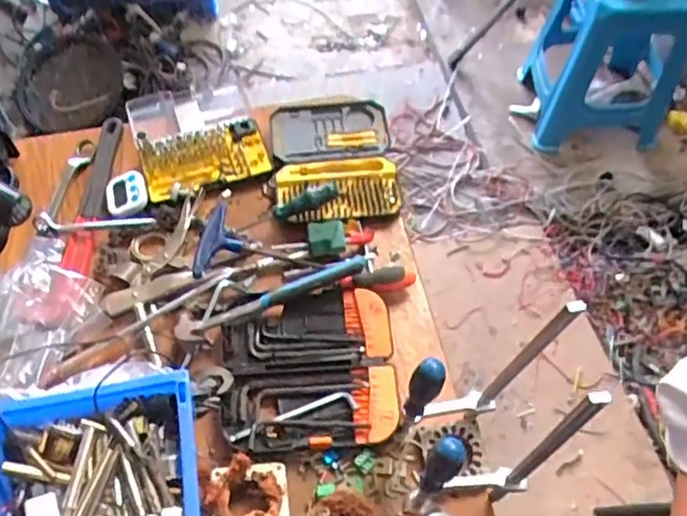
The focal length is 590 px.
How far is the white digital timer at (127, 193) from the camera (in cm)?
88.8
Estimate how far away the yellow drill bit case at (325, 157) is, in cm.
93.4
